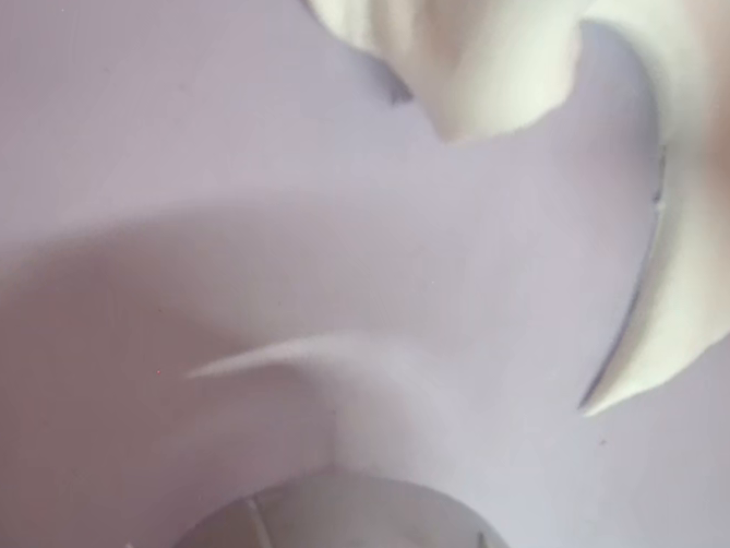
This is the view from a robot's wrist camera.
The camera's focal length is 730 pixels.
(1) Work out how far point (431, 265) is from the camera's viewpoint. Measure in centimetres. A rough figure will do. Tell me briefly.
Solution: Point (431, 265) lies at roughly 13 cm from the camera.
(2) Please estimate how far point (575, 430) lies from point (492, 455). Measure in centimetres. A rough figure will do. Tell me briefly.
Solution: Taking depth into account, point (575, 430) and point (492, 455) are 2 cm apart.
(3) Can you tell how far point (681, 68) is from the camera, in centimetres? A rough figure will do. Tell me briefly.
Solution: The z-distance from the camera to point (681, 68) is 15 cm.
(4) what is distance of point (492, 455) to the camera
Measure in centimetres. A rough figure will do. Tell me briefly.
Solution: Seen from the camera, point (492, 455) lies at a depth of 15 cm.
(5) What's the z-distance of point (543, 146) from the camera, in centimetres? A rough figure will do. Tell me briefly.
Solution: Point (543, 146) appears at a camera distance of 14 cm.
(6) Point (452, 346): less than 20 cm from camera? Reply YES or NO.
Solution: YES.
